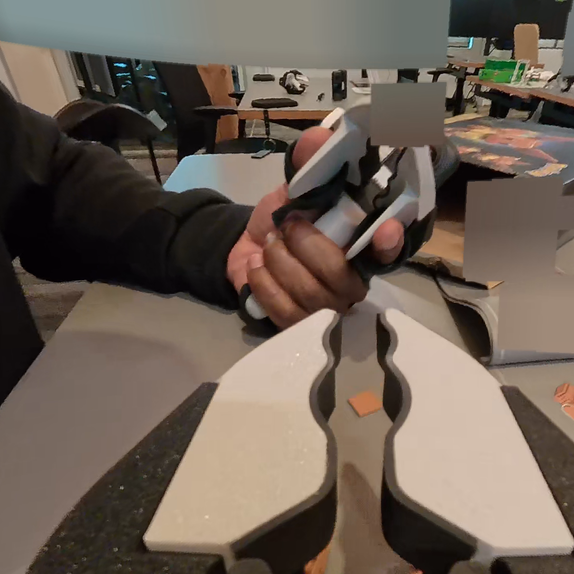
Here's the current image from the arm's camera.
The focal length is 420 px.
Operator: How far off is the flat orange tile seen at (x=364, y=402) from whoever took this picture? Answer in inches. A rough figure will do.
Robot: 10
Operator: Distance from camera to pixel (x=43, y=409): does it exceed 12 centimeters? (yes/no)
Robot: yes
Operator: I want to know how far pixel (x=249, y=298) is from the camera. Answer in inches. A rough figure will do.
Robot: 12
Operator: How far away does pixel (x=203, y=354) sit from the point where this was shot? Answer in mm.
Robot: 307
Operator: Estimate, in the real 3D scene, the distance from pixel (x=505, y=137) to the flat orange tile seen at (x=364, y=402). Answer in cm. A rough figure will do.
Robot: 44
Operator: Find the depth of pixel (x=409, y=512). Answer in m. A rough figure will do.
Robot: 0.06
